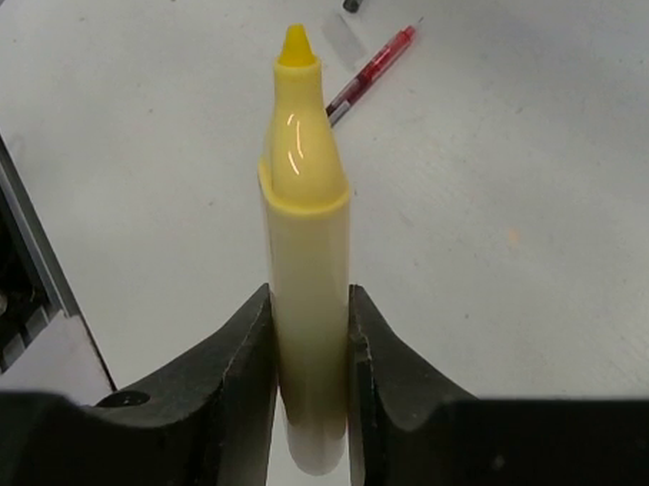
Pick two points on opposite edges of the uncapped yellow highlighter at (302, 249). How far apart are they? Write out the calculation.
Actual span ≈ 1.4 cm
Opposite edges: (269, 253), (350, 245)
Span in pixels = √((350 − 269)² + (253 − 245)²) = 81 px
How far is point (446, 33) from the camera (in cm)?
32.6
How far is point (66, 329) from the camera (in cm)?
40.9
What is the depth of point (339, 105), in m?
0.34
